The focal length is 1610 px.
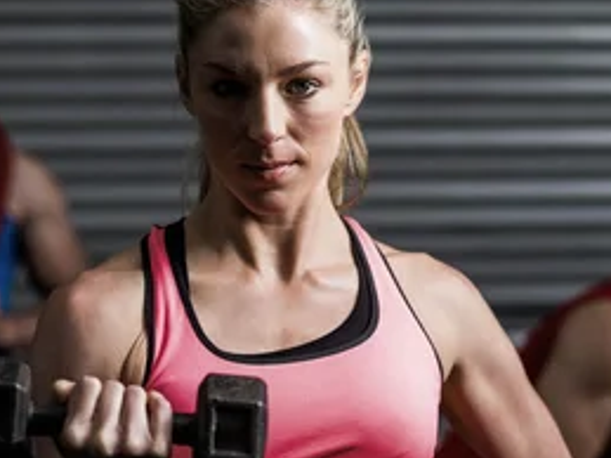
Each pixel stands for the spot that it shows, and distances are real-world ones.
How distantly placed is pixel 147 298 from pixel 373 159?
2.48 meters

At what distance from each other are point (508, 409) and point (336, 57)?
0.42 m

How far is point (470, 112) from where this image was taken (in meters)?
3.96

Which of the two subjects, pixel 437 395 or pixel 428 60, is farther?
pixel 428 60

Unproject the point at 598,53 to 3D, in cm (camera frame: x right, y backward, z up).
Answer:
(72, -397, 43)

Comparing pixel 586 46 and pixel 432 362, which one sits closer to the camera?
pixel 432 362

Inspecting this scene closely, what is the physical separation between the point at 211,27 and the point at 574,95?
8.47 ft

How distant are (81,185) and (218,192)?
2435 mm

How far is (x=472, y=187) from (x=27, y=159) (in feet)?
3.95

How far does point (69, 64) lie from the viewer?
13.0 feet

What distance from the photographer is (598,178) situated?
397cm

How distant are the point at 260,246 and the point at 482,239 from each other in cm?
243

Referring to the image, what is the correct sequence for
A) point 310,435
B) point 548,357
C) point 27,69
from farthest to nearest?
point 27,69 → point 548,357 → point 310,435

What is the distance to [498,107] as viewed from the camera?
3967 mm

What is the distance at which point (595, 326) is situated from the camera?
2.72 m

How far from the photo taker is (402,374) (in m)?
1.52

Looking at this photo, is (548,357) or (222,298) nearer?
(222,298)

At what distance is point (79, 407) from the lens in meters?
1.21

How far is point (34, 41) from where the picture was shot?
3946mm

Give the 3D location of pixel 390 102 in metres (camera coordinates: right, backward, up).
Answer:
(0.21, -3.97, 0.31)

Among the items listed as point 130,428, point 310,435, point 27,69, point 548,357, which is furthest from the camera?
point 27,69

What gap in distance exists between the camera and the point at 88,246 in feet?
13.0

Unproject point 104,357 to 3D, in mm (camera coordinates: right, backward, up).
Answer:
(-183, -1469, -117)
